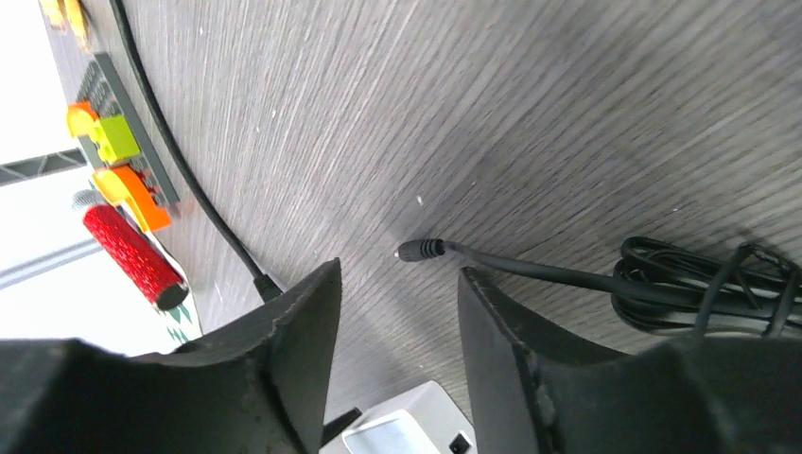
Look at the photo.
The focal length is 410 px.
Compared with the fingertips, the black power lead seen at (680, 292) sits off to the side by 2.6 inches to the right.
